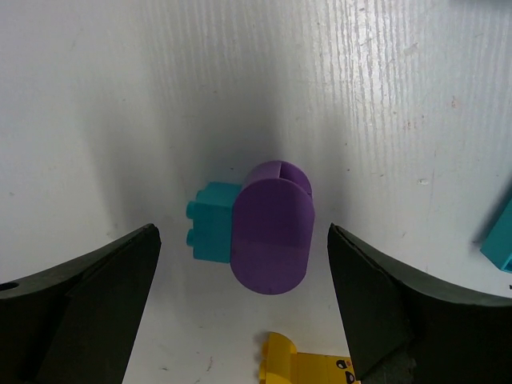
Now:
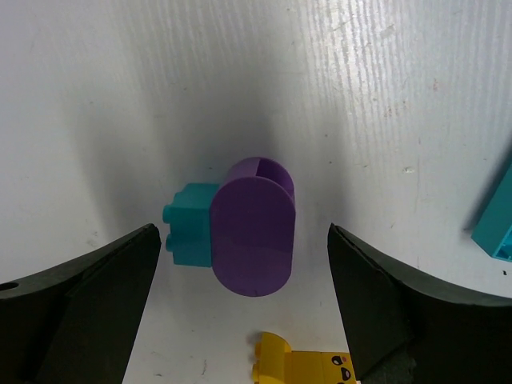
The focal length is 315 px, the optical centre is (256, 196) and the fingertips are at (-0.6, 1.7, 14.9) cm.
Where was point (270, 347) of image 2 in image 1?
[276, 347]
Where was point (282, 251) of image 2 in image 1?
[301, 251]
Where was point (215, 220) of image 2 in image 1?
[237, 218]
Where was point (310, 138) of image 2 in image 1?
[330, 146]
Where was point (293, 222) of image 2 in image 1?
[312, 223]
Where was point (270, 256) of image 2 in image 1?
[288, 255]
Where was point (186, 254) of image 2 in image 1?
[207, 249]
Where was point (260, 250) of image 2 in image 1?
[278, 248]
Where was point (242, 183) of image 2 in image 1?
[265, 184]
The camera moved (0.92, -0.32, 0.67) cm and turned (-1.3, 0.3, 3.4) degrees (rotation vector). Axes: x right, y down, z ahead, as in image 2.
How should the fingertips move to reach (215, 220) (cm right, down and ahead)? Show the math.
Same point in image 1: (237, 218)
Lens distortion: small
Without the rotation = (237, 218) rotated by (1.3, -0.3, -3.4) degrees = (236, 212)
Parallax in x = 236 - 215 = 21 px
Pixels from centre = 236 - 256 = -20 px
Depth = (focal length × move right - pixels from centre × move ahead) / parallax = (315 × 0.92 - (-20) × 0.67) / 21 = (289.8 - (-13.4)) / 21 = 303.2 / 21 = 14.4 cm
Right of the camera = (x - centre x) × depth / focal length = (215 - 256) × 14.4 / 315 = -1.9 cm
Down from the camera = (y - centre y) × depth / focal length = (220 - 196) × 14.4 / 315 = 1.1 cm
Offset = (right, down, depth) - fingertips = (-1.9, 1.1, 14.4) - (-0.6, 1.7, 14.9) = (-1.3, -0.6, -0.5) cm
Between the fingers? yes
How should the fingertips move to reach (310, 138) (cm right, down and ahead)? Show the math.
Same point in image 1: (330, 146)
Lens distortion: small
Without the rotation = (330, 146) rotated by (1.3, -0.3, -3.4) degrees = (325, 134)
Parallax in x = 325 - 310 = 15 px
Pixels from centre = 325 - 256 = 69 px
Depth = (focal length × move right - pixels from centre × move ahead) / parallax = (315 × 0.92 - 69 × 0.67) / 15 = (289.8 - 46.23) / 15 = 243.57 / 15 = 16.2 cm
Right of the camera = (x - centre x) × depth / focal length = (310 - 256) × 16.2 / 315 = 2.8 cm
Down from the camera = (y - centre y) × depth / focal length = (138 - 196) × 16.2 / 315 = -3.0 cm
Offset = (right, down, depth) - fingertips = (2.8, -3.0, 16.2) - (-0.6, 1.7, 14.9) = (3.4, -4.7, 1.3) cm
Between the fingers? no
